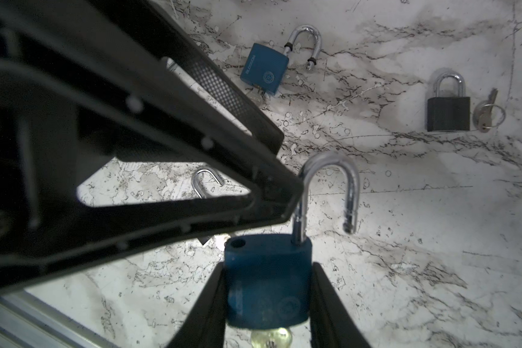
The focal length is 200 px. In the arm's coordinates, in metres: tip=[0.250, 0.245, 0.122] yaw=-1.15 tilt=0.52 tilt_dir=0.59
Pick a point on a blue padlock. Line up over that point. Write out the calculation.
Blue padlock: at (268, 287)
Going straight down, the gripper lands at: (269, 274)
Offset right in the image ~ 0.001 m
Offset up in the image ~ 0.003 m
Image right, in the arm's axes = (cos(yaw), sin(yaw)) = (cos(-1.15), sin(-1.15)) = (0.408, -0.913)
Image up, in the arm's axes = (-sin(yaw), cos(yaw)) = (0.913, 0.408)
Move = offset right * image right + offset up * image up = 0.001 * (0.408, -0.913) + 0.003 * (0.913, 0.408) = (0.003, 0.000) m
Goal = tip + move = (0.250, 0.245) + (0.003, 0.000) = (0.253, 0.245) m
Distance to move = sqrt(0.003**2 + 0.000**2) = 0.003 m
Lined up to begin with (within 0.02 m)? 0.003 < 0.02, so yes
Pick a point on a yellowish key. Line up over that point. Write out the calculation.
Yellowish key: at (273, 336)
Going straight down, the gripper lands at: (269, 274)
Offset right in the image ~ 0.002 m
Offset up in the image ~ -0.020 m
Image right, in the arm's axes = (cos(yaw), sin(yaw)) = (cos(-1.15), sin(-1.15)) = (0.408, -0.913)
Image up, in the arm's axes = (-sin(yaw), cos(yaw)) = (0.913, 0.408)
Move = offset right * image right + offset up * image up = 0.002 * (0.408, -0.913) + (-0.020) * (0.913, 0.408) = (-0.017, -0.010) m
Goal = tip + move = (0.250, 0.245) + (-0.017, -0.010) = (0.233, 0.235) m
Distance to move = sqrt((-0.017)**2 + (-0.010)**2) = 0.01972 m
Lined up to begin with (within 0.02 m)? 0.01972 < 0.02, so yes
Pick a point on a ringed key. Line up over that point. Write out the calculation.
Ringed key: at (489, 114)
Going straight down, the gripper lands at: (269, 274)
Offset right in the image ~ 0.189 m
Offset up in the image ~ 0.091 m
Image right, in the arm's axes = (cos(yaw), sin(yaw)) = (cos(-1.15), sin(-1.15)) = (0.408, -0.913)
Image up, in the arm's axes = (-sin(yaw), cos(yaw)) = (0.913, 0.408)
Move = offset right * image right + offset up * image up = 0.189 * (0.408, -0.913) + 0.091 * (0.913, 0.408) = (0.160, -0.135) m
Goal = tip + move = (0.250, 0.245) + (0.160, -0.135) = (0.410, 0.110) m
Distance to move = sqrt(0.160**2 + (-0.135)**2) = 0.209 m
Lined up to begin with (within 0.02 m)? 0.209 >= 0.02, so no
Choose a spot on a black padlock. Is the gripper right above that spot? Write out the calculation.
Black padlock: at (448, 113)
Going straight down, the gripper lands at: (269, 274)
Offset right in the image ~ 0.149 m
Offset up in the image ~ 0.091 m
Image right, in the arm's axes = (cos(yaw), sin(yaw)) = (cos(-1.15), sin(-1.15)) = (0.408, -0.913)
Image up, in the arm's axes = (-sin(yaw), cos(yaw)) = (0.913, 0.408)
Move = offset right * image right + offset up * image up = 0.149 * (0.408, -0.913) + 0.091 * (0.913, 0.408) = (0.144, -0.099) m
Goal = tip + move = (0.250, 0.245) + (0.144, -0.099) = (0.394, 0.146) m
Distance to move = sqrt(0.144**2 + (-0.099)**2) = 0.175 m
Lined up (within 0.02 m)? 0.175 >= 0.02, so no
